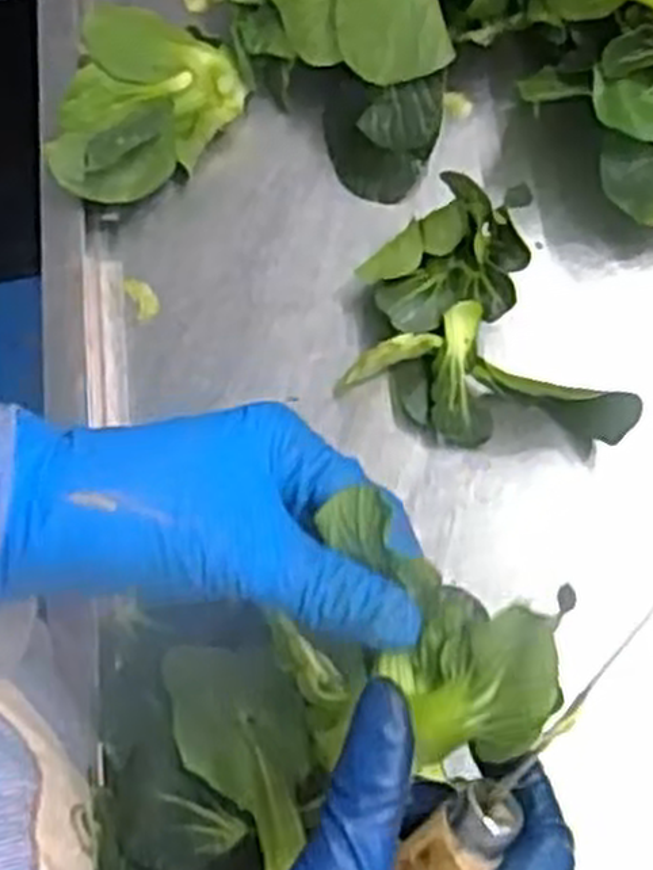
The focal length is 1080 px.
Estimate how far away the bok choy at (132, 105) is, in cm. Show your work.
Opposite edges: (158, 14), (98, 204)
Actual size: about 9.1 cm
Size in pixels = sqrt((158 - 98)^2 + (204 - 14)^2) = 199 px
Depth = focal length * actual size / size in pixels = 1080 * 9.1 / 199 = 49.4 cm
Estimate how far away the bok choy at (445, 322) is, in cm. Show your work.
Opposite edges: (336, 394), (635, 394)
Actual size: about 12.7 cm
Size in pixels = 635 - 336 = 299 px
Depth = focal length * actual size / size in pixels = 1080 * 12.7 / 299 = 45.9 cm
